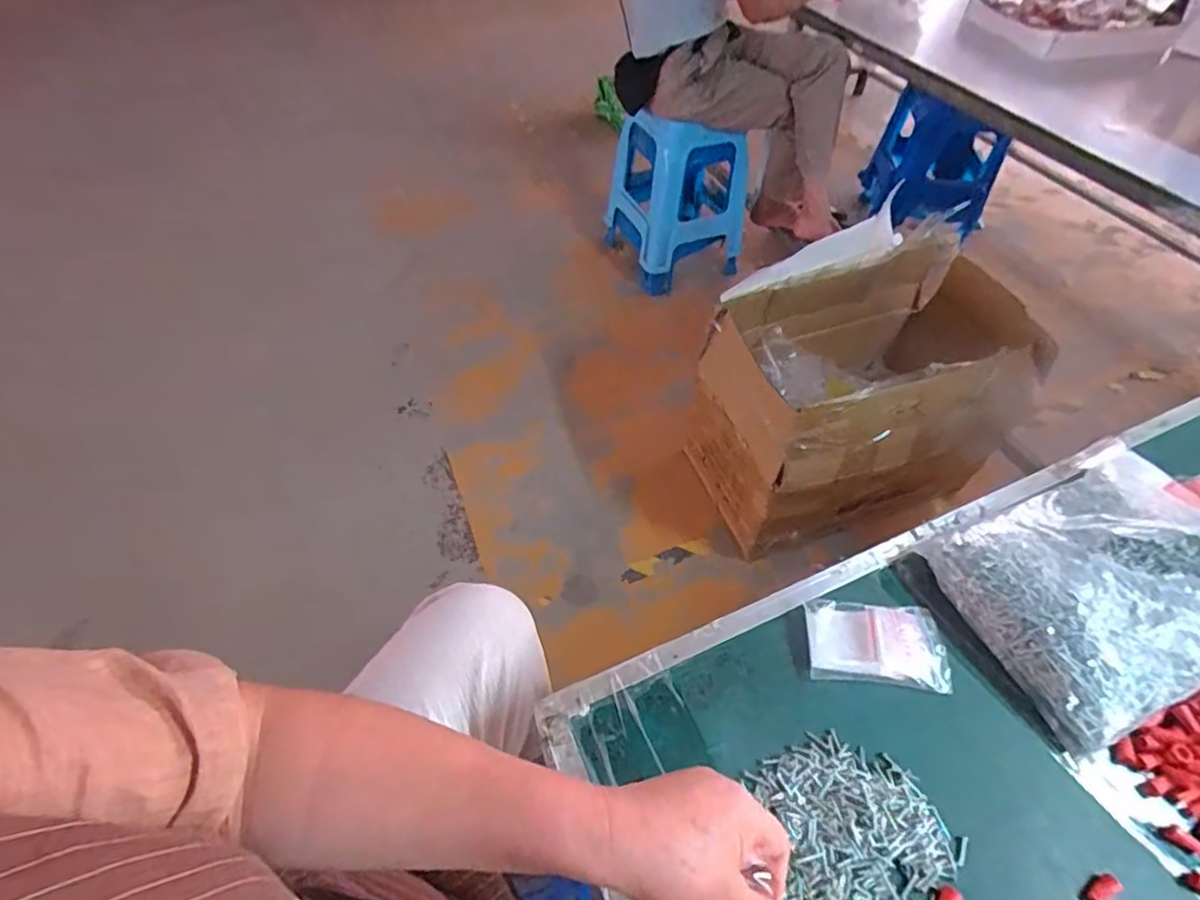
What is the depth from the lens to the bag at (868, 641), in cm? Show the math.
Edge pixels: (807, 642), (947, 652)
Physical size parallel to the image plane: about 12.5 cm
Apparent size = sqrt((947 - 807)^2 + (652 - 642)^2) = 140 px
Focal length: about 610 px
Depth = focal length * physical size / apparent size = 610 * 12.5 / 140 = 54.5 cm
